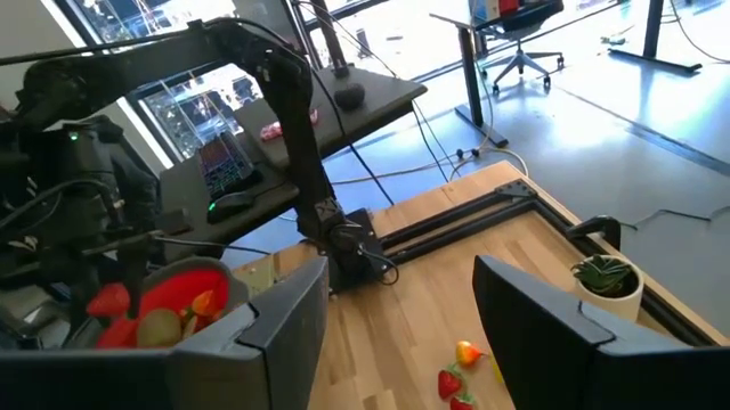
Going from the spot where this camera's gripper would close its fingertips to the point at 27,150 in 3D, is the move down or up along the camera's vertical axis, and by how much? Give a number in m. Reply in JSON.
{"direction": "up", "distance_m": 0.072}

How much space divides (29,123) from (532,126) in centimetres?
267.9

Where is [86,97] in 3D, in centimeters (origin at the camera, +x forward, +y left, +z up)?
(36.9, 28.8, 10.9)

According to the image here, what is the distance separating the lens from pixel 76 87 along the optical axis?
0.359 meters

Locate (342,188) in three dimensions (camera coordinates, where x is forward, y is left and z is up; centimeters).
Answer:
(266.6, 20.8, 12.3)

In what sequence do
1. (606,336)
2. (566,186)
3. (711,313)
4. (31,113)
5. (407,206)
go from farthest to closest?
(566,186) → (711,313) → (407,206) → (31,113) → (606,336)

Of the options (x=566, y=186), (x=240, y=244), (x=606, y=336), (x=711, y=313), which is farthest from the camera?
(x=566, y=186)

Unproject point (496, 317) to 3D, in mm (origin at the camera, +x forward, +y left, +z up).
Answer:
(90, -31, -27)

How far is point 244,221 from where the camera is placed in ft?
2.907

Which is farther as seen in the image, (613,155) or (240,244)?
(613,155)

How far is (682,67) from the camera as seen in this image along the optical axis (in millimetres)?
2516

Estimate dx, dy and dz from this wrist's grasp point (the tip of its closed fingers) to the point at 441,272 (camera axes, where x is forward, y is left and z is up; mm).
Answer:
(548, -114, -101)

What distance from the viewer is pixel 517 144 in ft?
7.998

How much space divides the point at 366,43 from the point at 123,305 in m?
3.420

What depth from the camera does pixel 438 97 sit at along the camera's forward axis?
133.60 inches

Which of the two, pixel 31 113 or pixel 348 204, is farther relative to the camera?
pixel 348 204

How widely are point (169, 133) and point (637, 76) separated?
3.867 m

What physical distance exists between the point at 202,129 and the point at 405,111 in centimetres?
297.8

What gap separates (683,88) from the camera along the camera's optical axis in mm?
2358

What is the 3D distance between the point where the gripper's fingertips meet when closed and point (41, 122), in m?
0.418

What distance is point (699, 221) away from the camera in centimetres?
156.1

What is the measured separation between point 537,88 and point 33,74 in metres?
3.214

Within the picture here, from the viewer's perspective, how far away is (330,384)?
0.554 metres

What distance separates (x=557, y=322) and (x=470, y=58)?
2664 mm

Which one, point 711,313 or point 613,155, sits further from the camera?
point 613,155

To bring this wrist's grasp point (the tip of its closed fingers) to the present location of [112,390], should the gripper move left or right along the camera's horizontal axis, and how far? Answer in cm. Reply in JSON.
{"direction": "left", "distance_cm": 3.5}

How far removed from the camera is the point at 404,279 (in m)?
0.672
